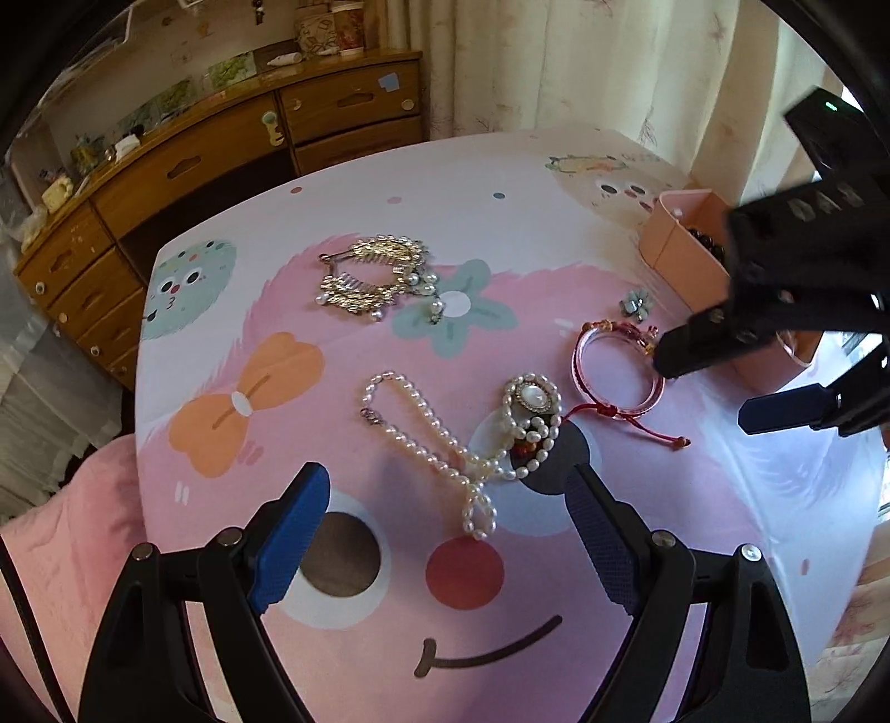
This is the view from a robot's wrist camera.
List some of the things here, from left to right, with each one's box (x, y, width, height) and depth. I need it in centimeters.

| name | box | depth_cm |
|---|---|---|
| gold pearl hair clip | [315, 235, 123, 86] | 21.8 |
| white pearl necklace | [360, 371, 201, 169] | 14.5 |
| small flower charm | [620, 288, 35, 35] | 19.1 |
| pink storage box | [639, 189, 183, 205] | 20.2 |

